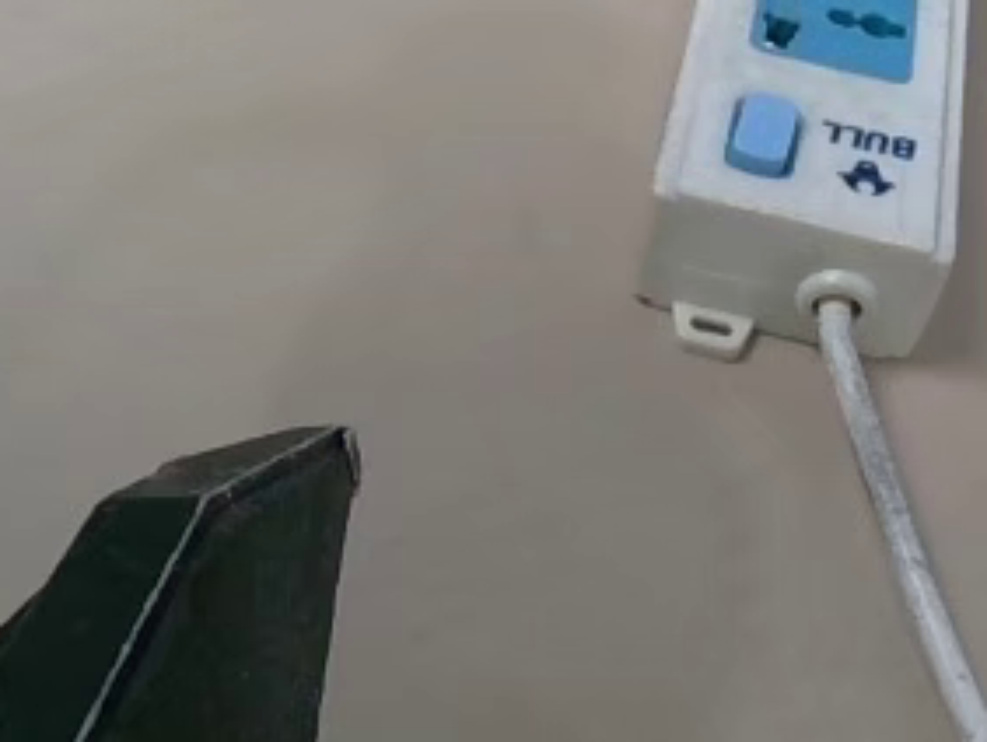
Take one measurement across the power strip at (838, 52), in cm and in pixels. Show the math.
Real size ≈ 5.7 cm
Endpoints: (690, 34), (964, 68)
Size in the image = sqrt((964 - 690)^2 + (68 - 34)^2) = 276 px
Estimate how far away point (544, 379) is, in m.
0.263
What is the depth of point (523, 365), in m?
0.264
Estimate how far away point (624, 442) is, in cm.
25.7
